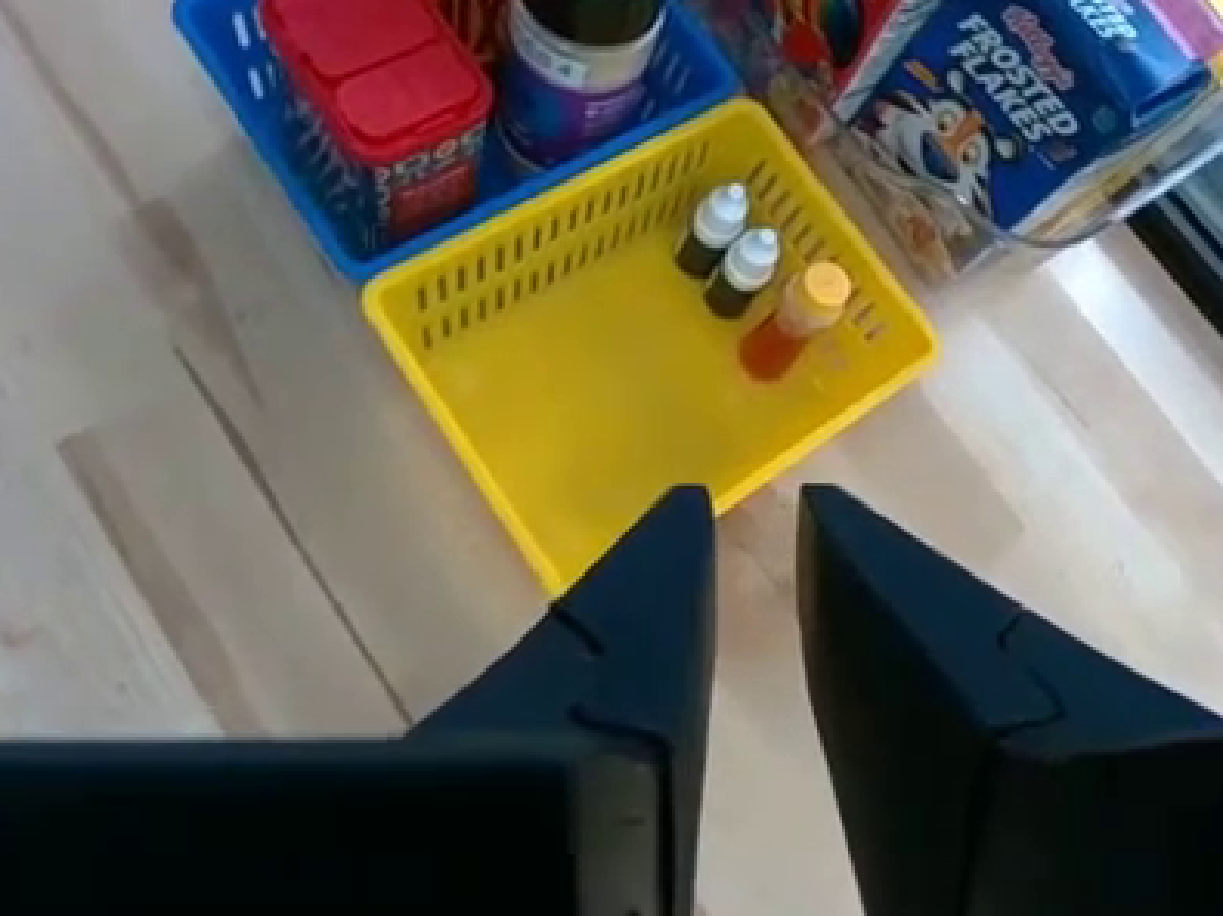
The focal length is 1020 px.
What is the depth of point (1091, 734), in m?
0.058
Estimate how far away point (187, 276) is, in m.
0.339
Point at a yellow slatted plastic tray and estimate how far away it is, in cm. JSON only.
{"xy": [565, 351], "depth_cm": 35.7}
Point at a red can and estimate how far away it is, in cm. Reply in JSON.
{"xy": [391, 88], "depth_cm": 28.6}
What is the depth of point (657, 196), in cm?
36.0
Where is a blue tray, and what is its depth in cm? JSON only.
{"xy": [695, 82], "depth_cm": 35.6}
